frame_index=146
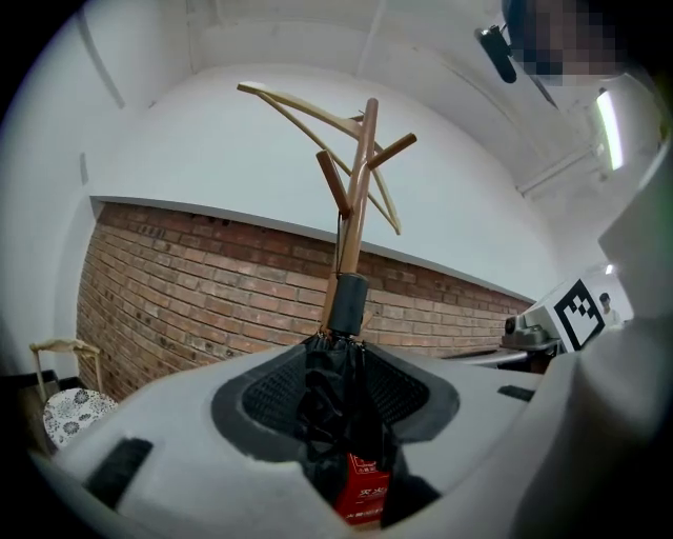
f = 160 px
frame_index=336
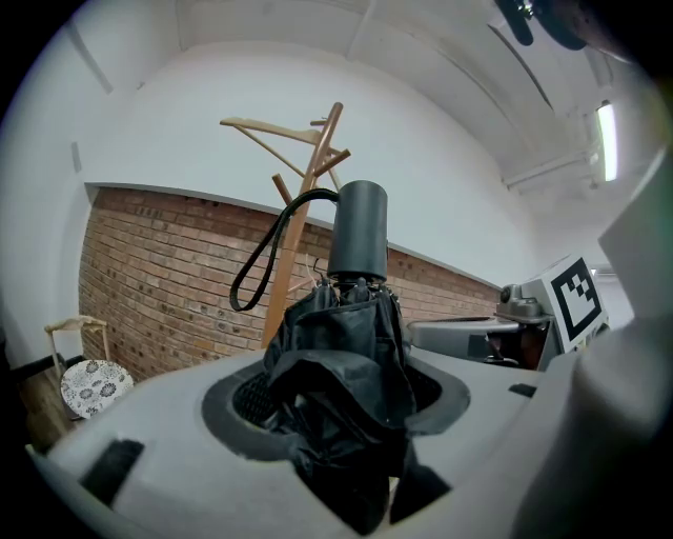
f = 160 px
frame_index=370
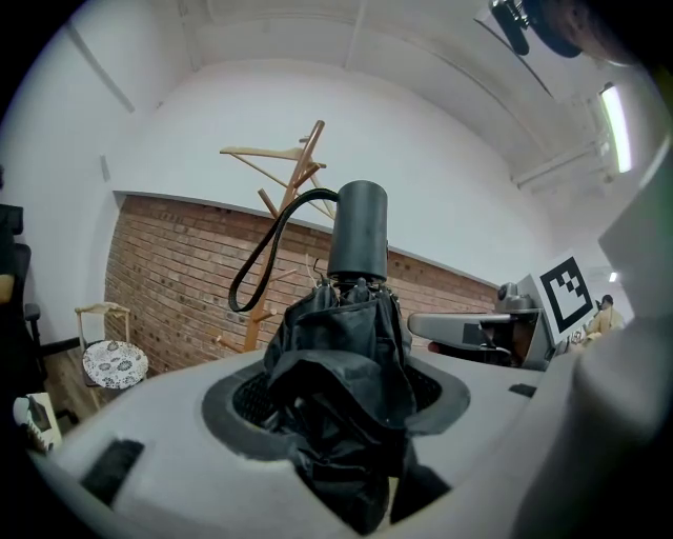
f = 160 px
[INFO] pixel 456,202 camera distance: 91.4 cm
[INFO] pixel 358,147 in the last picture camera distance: 82.1 cm
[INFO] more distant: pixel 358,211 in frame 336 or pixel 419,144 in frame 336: pixel 419,144 in frame 336
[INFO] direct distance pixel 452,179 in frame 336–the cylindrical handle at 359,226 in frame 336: 135.3 cm
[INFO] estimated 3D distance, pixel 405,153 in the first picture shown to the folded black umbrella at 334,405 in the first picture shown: 105.4 cm
